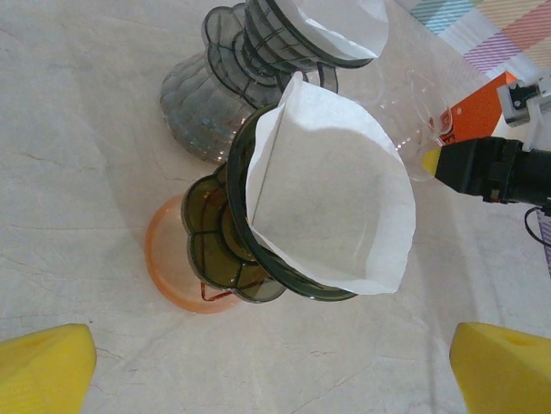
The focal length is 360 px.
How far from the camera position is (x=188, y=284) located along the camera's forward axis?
296 mm

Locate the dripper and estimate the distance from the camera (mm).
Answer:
[222,238], 225 mm

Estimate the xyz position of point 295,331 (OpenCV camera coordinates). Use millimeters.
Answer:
(20, 120, 344)

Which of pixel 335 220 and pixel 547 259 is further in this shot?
pixel 547 259

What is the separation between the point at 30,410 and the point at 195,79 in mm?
262

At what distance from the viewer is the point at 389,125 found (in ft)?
1.749

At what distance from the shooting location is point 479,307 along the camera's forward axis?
53.6 cm

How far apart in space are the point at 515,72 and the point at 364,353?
29.83 inches

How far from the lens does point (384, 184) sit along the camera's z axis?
196mm

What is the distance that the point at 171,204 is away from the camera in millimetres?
307

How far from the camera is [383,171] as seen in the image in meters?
0.198

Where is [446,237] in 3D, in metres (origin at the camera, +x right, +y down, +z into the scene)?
(0.257, 0.046, 0.537)

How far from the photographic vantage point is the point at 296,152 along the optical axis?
18.6cm

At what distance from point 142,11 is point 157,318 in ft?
0.950

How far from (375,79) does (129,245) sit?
43.8cm

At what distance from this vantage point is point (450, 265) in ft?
1.713

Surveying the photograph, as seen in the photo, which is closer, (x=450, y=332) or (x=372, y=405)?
(x=372, y=405)

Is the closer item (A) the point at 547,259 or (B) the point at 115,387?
(B) the point at 115,387
